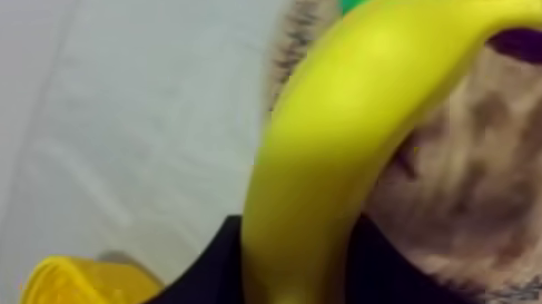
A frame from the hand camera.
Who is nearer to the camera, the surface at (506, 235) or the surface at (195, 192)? The surface at (506, 235)
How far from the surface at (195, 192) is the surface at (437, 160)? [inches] 9.0 inches
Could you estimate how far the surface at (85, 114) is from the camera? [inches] 19.7 inches
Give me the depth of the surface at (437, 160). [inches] 12.2 inches
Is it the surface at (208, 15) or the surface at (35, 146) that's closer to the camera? The surface at (208, 15)
